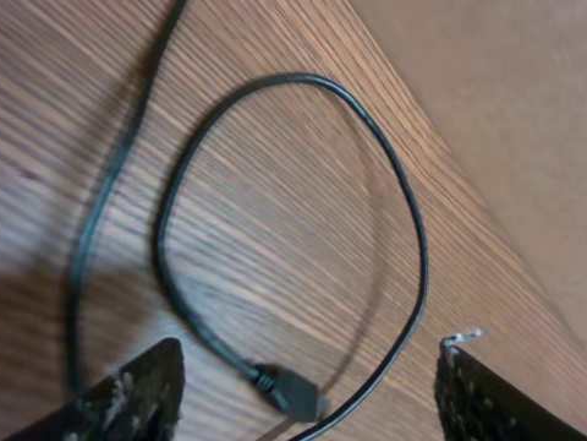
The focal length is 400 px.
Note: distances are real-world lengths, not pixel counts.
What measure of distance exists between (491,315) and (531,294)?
9.4 centimetres

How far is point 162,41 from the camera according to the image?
151 millimetres

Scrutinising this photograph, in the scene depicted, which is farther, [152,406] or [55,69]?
[55,69]

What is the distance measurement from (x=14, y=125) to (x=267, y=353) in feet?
0.40

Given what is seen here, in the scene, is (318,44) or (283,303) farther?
(318,44)

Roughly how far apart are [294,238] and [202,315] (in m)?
0.06

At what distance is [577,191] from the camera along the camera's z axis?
0.879ft

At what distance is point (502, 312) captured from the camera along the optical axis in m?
0.33

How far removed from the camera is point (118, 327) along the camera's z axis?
0.441 feet

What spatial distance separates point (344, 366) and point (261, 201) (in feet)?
0.31

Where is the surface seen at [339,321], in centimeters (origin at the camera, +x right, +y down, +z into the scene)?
(2.3, 5.1, 20.0)

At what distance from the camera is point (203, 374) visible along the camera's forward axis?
152 mm

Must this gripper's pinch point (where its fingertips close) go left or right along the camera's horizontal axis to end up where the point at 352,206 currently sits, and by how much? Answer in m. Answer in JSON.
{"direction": "right", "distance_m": 0.028}

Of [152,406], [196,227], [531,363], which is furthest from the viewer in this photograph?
[531,363]

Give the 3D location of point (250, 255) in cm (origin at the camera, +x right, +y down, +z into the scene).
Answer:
(-1.8, 1.5, 16.9)

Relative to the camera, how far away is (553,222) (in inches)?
12.04

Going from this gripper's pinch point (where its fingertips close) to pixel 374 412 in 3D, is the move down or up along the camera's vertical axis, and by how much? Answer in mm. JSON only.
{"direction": "down", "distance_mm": 70}

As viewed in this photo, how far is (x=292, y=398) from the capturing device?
170 millimetres

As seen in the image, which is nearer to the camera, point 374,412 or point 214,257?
point 214,257

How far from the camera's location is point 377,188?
0.747 ft

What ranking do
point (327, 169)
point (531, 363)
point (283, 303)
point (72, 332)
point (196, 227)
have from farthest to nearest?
point (531, 363)
point (327, 169)
point (283, 303)
point (196, 227)
point (72, 332)

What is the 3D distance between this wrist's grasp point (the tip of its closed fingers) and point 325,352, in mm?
103

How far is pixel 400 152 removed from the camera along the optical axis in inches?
9.76

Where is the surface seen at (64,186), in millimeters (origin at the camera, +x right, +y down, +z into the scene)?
(-72, -11, 128)

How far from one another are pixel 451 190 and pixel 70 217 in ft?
0.82

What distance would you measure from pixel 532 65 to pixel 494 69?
0.02 metres

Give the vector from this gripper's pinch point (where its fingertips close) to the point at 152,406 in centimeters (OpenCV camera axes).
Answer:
(-3.2, 0.3, -1.6)
